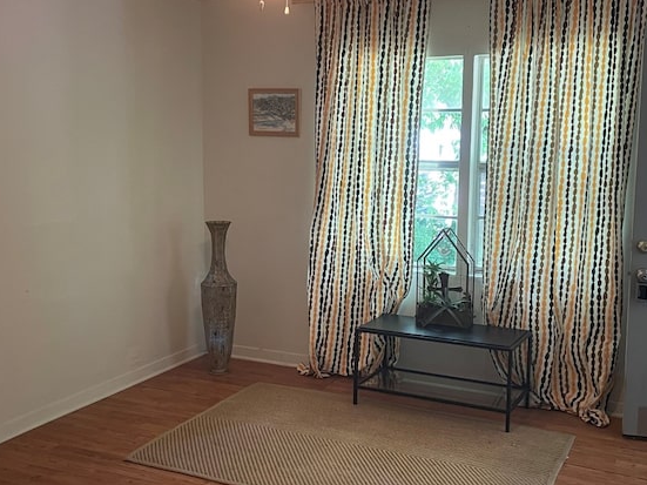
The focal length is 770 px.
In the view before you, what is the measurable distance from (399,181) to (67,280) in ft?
6.45

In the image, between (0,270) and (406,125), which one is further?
(406,125)

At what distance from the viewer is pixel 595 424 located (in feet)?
13.5

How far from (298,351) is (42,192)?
1982 mm

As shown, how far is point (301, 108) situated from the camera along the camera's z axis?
4.87 meters

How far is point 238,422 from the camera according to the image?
4.09 metres

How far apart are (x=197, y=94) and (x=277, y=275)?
4.35 feet

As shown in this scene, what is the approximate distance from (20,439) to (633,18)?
375 centimetres

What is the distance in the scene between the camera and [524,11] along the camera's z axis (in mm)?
4142

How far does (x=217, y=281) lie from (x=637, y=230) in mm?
2456

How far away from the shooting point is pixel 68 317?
13.8ft

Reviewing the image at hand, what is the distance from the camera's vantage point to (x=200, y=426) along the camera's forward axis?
4024 millimetres

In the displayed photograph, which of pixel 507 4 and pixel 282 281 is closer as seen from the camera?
pixel 507 4

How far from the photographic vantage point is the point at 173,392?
4560 millimetres

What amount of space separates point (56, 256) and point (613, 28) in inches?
124

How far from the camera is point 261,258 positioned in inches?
202

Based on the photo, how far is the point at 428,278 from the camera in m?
4.36

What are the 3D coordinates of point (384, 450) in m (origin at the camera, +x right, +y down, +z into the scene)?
(0.30, 1.02, 3.76)

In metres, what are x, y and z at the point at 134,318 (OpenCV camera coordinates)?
(-1.17, 0.47, 4.73)

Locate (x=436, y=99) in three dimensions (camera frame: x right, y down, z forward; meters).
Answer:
(0.67, -0.85, 4.55)
